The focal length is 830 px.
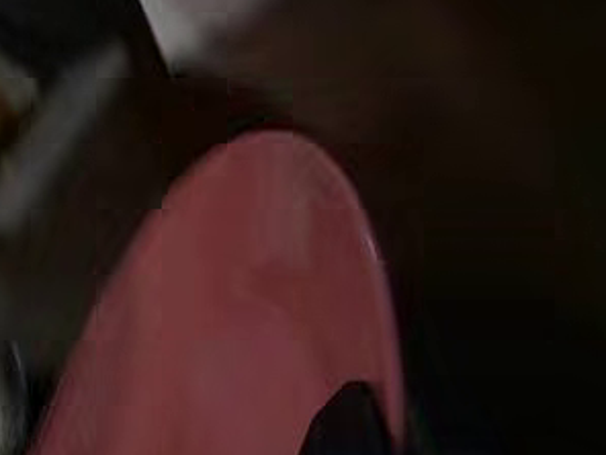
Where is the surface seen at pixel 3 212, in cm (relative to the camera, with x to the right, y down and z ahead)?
(-22.6, -1.1, 62.5)

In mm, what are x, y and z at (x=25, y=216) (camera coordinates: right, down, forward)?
(-192, -8, 575)

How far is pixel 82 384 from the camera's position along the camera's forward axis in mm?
263

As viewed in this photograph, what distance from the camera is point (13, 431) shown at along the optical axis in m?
0.34

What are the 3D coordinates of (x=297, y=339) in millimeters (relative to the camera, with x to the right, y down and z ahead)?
(-1, 24, 176)

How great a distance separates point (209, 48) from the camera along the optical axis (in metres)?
0.51

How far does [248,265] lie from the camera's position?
20.2 cm

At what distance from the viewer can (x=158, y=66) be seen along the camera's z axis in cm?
56.8

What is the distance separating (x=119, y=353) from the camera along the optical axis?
0.25 m

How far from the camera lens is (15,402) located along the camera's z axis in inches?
13.77

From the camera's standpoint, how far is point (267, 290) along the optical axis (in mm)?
193

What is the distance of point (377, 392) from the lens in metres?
0.10
